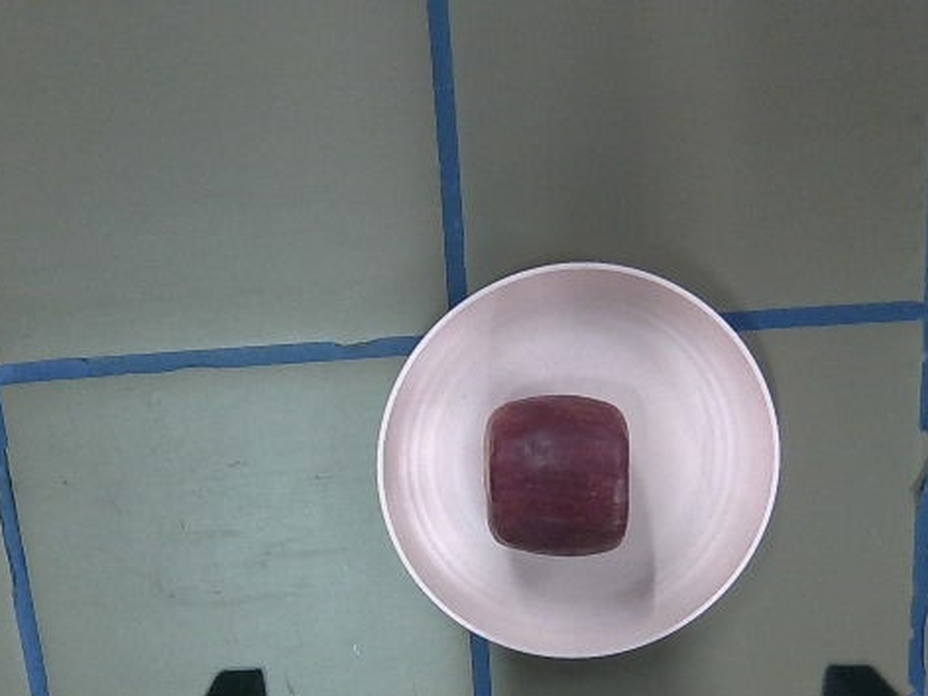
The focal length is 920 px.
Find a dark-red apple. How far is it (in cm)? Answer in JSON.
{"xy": [559, 474], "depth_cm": 39.5}
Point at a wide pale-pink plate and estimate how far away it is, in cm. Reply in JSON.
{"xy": [706, 474], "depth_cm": 46.9}
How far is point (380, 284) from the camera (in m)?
0.45
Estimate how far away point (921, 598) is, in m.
0.49
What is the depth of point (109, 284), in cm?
44.8
